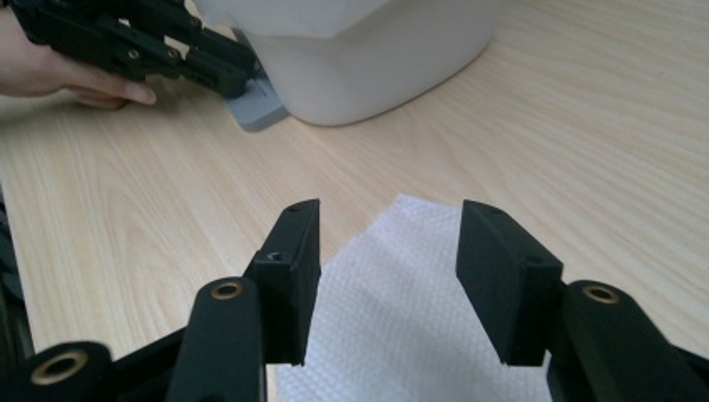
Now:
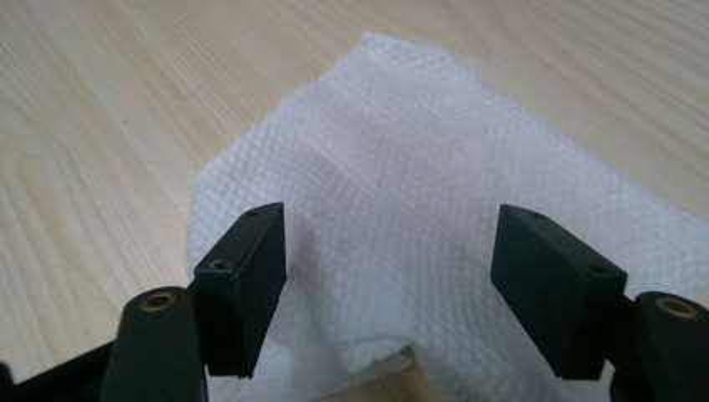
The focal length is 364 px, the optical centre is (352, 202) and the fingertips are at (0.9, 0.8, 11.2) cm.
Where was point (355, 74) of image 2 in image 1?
[392, 227]
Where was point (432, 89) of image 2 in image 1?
[449, 239]
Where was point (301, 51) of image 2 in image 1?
[353, 206]
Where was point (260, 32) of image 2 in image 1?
[323, 190]
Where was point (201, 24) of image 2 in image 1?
[280, 182]
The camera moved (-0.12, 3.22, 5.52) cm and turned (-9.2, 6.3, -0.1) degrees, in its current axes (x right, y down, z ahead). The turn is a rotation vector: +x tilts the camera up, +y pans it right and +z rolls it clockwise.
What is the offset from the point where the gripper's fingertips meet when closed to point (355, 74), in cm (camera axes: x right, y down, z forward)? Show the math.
In image 1: (392, 227)
Lens distortion: small
Corrected for the turn = (392, 227) rotated by (9.2, -6.3, 0.1) degrees = (352, 168)
Disparity in y = 168 − 74 = 94 px
Pixels from centre = 168 − 202 = -34 px
Depth = (focal length × move down − pixels from centre × move ahead) ÷ disparity = (364 × 3.22 − (-34) × 5.52) ÷ 94 = (1172.08 − (-187.68)) ÷ 94 = 1359.76 ÷ 94 = 14.5 cm
Right of the camera = (x − centre x) × depth ÷ focal length = (355 − 352) × 14.5 ÷ 364 = 0.1 cm
Down from the camera = (y − centre y) × depth ÷ focal length = (74 − 202) × 14.5 ÷ 364 = -5.1 cm
Offset = (right, down, depth) − fingertips = (0.1, -5.1, 14.5) − (0.9, 0.8, 11.2) = (-0.8, -5.9, 3.3) cm
Between the fingers? no
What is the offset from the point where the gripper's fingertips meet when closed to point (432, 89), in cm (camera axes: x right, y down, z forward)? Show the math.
In image 1: (449, 239)
Lens distortion: small
Corrected for the turn = (449, 239) rotated by (9.2, -6.3, 0.1) degrees = (407, 180)
Disparity in y = 180 − 89 = 91 px
Pixels from centre = 180 − 202 = -22 px
Depth = (focal length × move down − pixels from centre × move ahead) ÷ disparity = (364 × 3.22 − (-22) × 5.52) ÷ 91 = (1172.08 − (-121.44)) ÷ 91 = 1293.52 ÷ 91 = 14.2 cm
Right of the camera = (x − centre x) × depth ÷ focal length = (432 − 352) × 14.2 ÷ 364 = 3.1 cm
Down from the camera = (y − centre y) × depth ÷ focal length = (89 − 202) × 14.2 ÷ 364 = -4.4 cm
Offset = (right, down, depth) − fingertips = (3.1, -4.4, 14.2) − (0.9, 0.8, 11.2) = (2.2, -5.2, 3.0) cm
Between the fingers? no
